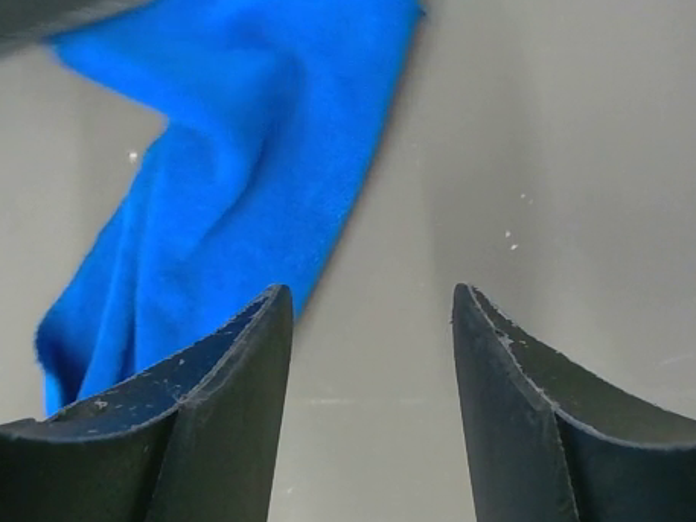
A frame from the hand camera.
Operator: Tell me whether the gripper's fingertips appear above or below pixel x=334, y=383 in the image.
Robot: In the image, the gripper's fingertips are above pixel x=334, y=383.
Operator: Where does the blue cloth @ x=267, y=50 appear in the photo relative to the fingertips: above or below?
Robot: In the photo, the blue cloth @ x=267, y=50 is above the fingertips.
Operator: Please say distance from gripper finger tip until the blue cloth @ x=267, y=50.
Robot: It's 5 inches.
